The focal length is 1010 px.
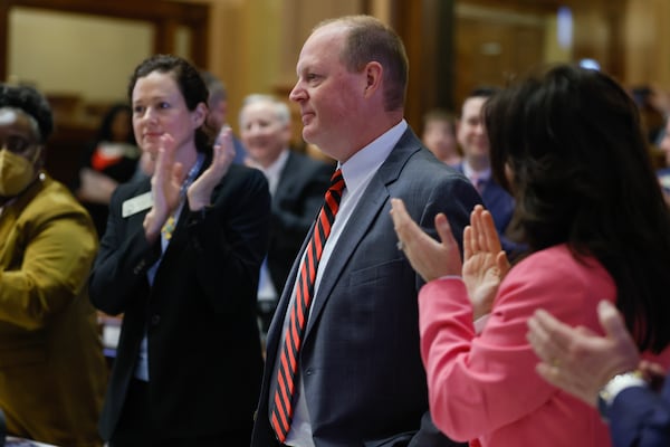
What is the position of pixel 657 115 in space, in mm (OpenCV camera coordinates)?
(2757, -922, 8672)

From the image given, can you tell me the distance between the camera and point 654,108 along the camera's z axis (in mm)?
8242

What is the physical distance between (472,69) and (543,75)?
7057 millimetres

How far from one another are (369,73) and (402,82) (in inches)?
4.0

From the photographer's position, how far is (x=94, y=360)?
3.08m

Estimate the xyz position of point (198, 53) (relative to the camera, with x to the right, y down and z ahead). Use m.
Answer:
(-1.18, -1.47, 8.77)

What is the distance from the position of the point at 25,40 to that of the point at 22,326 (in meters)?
7.28

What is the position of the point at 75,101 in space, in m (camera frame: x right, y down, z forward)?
(-2.45, -1.16, 9.58)

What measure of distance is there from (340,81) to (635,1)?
25.4 feet

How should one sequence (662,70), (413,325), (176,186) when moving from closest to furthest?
1. (413,325)
2. (176,186)
3. (662,70)

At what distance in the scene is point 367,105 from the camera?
2.18m

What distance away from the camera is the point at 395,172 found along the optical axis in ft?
6.96

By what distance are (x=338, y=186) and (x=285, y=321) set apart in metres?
0.32

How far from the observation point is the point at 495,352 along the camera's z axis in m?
1.55

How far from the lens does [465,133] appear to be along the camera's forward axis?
4.51 m

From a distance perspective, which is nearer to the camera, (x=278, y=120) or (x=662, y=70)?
(x=278, y=120)

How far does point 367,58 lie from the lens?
2195mm

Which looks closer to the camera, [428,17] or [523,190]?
[523,190]

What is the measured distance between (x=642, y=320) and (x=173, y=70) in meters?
1.68

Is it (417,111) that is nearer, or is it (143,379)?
(143,379)

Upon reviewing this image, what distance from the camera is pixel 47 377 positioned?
117 inches

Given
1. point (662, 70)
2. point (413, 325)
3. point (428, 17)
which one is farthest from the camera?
point (662, 70)

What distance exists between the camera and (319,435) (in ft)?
6.52
